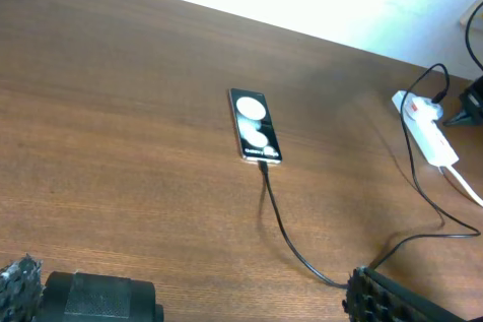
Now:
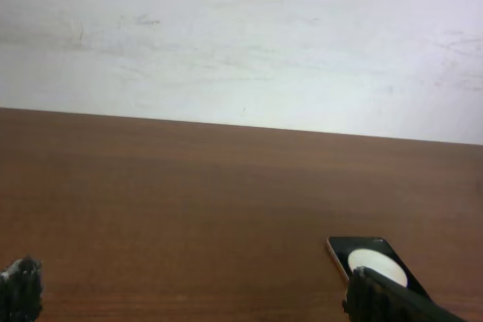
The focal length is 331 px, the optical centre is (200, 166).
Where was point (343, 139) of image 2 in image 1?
[270, 29]
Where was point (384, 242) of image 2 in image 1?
[262, 96]
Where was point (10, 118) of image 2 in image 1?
out of view
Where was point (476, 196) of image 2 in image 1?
[336, 83]
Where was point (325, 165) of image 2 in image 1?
[248, 45]
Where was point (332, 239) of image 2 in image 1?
[232, 89]
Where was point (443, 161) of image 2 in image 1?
[332, 57]
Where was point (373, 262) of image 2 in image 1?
[251, 104]
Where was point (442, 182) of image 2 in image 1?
[322, 71]
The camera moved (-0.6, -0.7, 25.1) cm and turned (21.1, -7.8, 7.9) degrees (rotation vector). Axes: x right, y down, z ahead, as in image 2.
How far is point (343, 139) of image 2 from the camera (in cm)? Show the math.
In image 1: (270, 29)
Lens distortion: small
Without the rotation = (270, 29) rotated by (-21.1, 7.8, -7.9) degrees = (300, 145)
Disparity in x = 300 - 343 = -43 px
Pixels from centre = 300 - 200 = 100 px
Depth = (focal length × move right - pixels from centre × move ahead) / disparity = (331 × (-0.6) - 100 × 25.1) / (-43) = (-198.6 - 2510) / (-43) = -2708.6 / (-43) = 63.0 cm
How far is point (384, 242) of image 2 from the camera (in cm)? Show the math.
In image 1: (262, 96)
Lens distortion: small
Without the rotation = (262, 96) rotated by (-21.1, 7.8, -7.9) degrees = (307, 208)
Disparity in x = 307 - 384 = -77 px
Pixels from centre = 307 - 200 = 107 px
Depth = (focal length × move right - pixels from centre × move ahead) / disparity = (331 × (-0.6) - 107 × 25.1) / (-77) = (-198.6 - 2685.7) / (-77) = -2884.3 / (-77) = 37.5 cm
